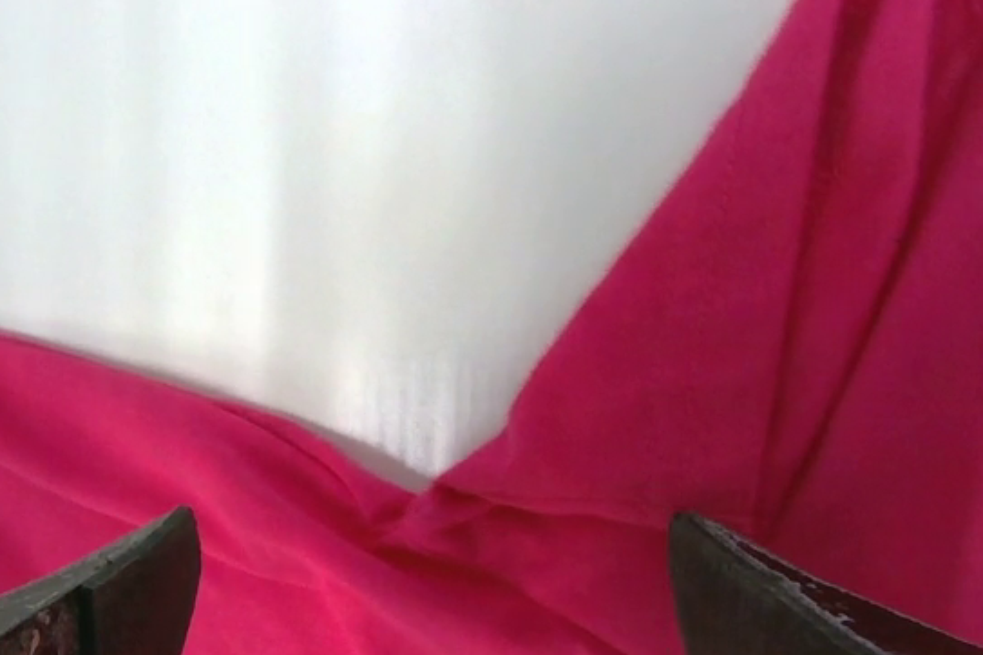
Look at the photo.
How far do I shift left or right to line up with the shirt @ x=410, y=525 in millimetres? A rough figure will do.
Looks like 6 millimetres to the left.
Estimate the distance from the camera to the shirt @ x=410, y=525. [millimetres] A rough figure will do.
That's 181 millimetres.
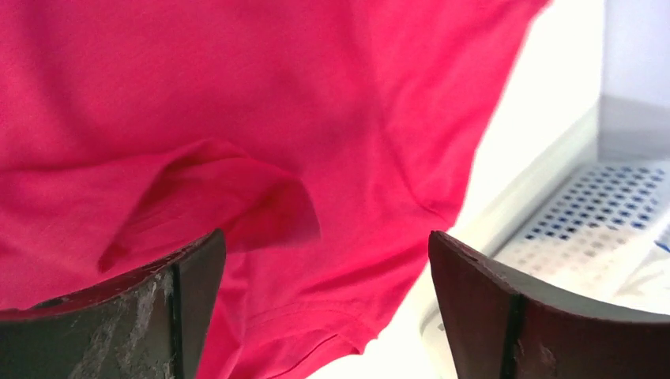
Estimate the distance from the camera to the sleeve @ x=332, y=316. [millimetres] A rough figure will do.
That's 250 millimetres.
